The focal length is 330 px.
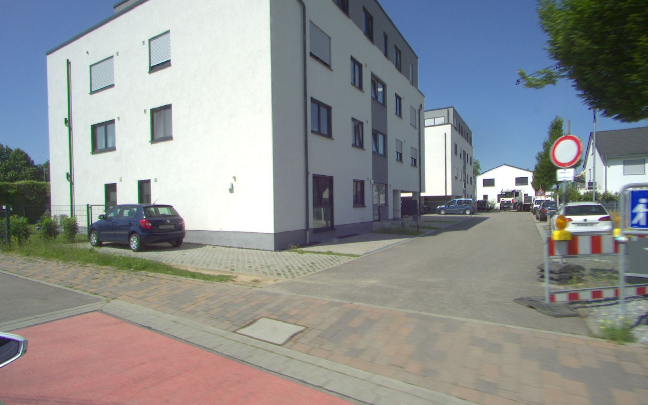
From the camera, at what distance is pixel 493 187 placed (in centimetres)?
6101

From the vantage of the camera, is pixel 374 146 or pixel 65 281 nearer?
pixel 65 281

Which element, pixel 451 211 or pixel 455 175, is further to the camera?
pixel 455 175

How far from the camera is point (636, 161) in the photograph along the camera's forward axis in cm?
3243

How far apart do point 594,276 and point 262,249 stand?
8.76 meters

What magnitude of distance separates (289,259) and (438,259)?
4.06 meters

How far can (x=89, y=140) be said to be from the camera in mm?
16980

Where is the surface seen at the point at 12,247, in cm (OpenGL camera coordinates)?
(-1042, -145, -1120)

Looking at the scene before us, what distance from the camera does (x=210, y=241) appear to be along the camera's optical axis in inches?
490

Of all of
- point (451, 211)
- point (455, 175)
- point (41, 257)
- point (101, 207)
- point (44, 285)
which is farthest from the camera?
point (455, 175)

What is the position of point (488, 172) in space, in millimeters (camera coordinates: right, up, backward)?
(30122, 5289, -61481)

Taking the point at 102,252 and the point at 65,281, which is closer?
the point at 65,281

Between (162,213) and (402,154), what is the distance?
52.1ft

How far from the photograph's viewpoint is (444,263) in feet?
28.4

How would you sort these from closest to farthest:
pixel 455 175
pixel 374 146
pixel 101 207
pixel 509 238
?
pixel 509 238
pixel 101 207
pixel 374 146
pixel 455 175

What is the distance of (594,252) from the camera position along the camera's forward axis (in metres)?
4.74

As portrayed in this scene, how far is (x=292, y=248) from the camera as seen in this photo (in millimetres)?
10923

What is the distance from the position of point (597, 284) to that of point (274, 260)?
700cm

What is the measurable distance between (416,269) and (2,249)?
1344 centimetres

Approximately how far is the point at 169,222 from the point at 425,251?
836cm

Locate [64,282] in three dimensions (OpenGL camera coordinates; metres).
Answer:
(-5.33, -1.57, -6.86)

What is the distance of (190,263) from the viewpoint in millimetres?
8487

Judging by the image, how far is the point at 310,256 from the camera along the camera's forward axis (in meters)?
9.53
